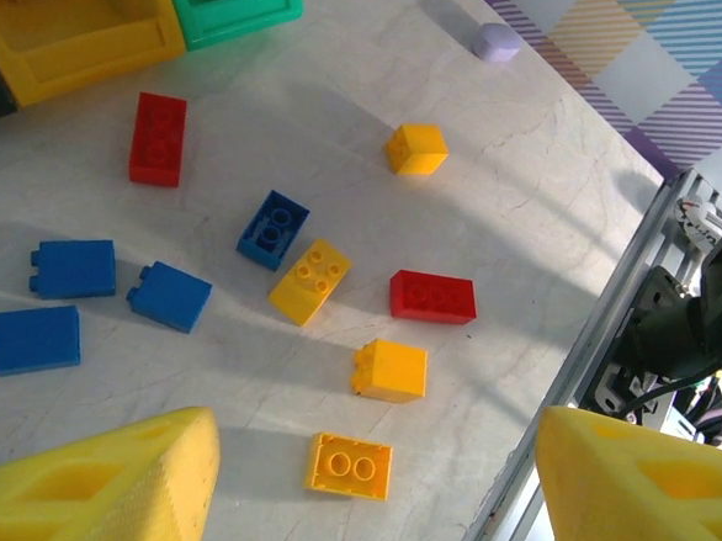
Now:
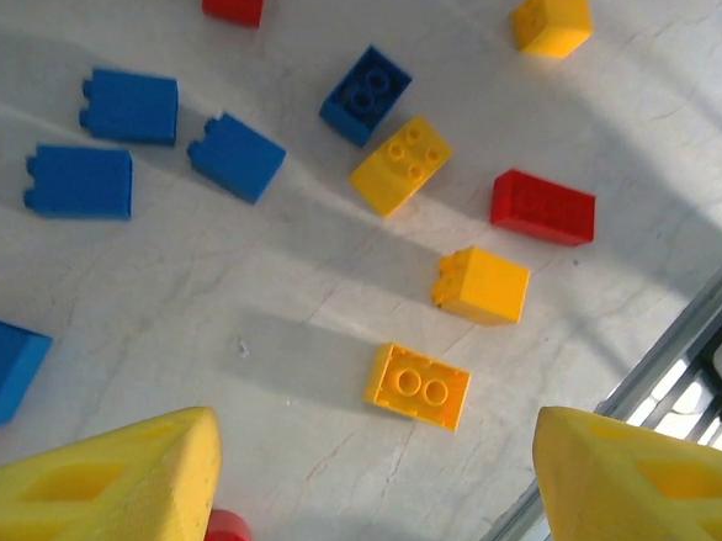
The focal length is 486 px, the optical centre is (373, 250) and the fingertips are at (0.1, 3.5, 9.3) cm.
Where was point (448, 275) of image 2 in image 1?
[361, 366]
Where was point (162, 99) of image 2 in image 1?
[100, 257]
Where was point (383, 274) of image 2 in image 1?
[307, 374]
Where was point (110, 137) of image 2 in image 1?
[58, 296]
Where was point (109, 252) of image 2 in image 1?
[62, 395]
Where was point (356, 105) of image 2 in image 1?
[266, 238]
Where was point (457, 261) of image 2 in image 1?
[366, 353]
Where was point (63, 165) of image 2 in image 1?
[17, 327]
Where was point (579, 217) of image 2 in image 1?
[462, 299]
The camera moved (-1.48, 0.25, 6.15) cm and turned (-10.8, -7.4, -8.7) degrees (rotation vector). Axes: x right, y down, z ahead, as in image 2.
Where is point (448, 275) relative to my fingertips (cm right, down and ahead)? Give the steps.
Same point in image 1: (361, 366)
Lens distortion: small
Corrected for the turn = (361, 366) rotated by (10.8, 7.4, 8.7) degrees = (413, 274)
Shift in x = 413 - 448 = -35 px
Pixels from centre = 413 - 373 = 40 px
Depth = (focal length · move right - pixels from centre · move ahead) / shift = (486 · (-1.48) - 40 · 6.15) / (-35) = (-719.28 - 246) / (-35) = -965.28 / (-35) = 27.6 cm
Right of the camera = (x - centre x) · depth / focal length = (448 - 373) · 27.6 / 486 = 4.3 cm
Down from the camera = (y - centre y) · depth / focal length = (275 - 250) · 27.6 / 486 = 1.4 cm
Offset = (right, down, depth) - fingertips = (4.3, 1.4, 27.6) - (0.1, 3.5, 9.3) = (4.2, -2.1, 18.3) cm
Between the fingers? no
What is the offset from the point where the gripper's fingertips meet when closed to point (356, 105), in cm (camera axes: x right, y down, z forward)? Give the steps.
Same point in image 1: (266, 238)
Lens distortion: small
Corrected for the turn = (266, 238) rotated by (10.8, 7.4, 8.7) degrees = (338, 135)
Shift in y = 135 - 105 = 30 px
Pixels from centre = 135 - 250 = -115 px
Depth = (focal length · move down - pixels from centre · move ahead) / shift = (486 · 0.25 - (-115) · 6.15) / 30 = (121.5 - (-707.25)) / 30 = 828.75 / 30 = 27.6 cm
Right of the camera = (x - centre x) · depth / focal length = (356 - 373) · 27.6 / 486 = -1.0 cm
Down from the camera = (y - centre y) · depth / focal length = (105 - 250) · 27.6 / 486 = -8.2 cm
Offset = (right, down, depth) - fingertips = (-1.0, -8.2, 27.6) - (0.1, 3.5, 9.3) = (-1.1, -11.7, 18.3) cm
Between the fingers? no
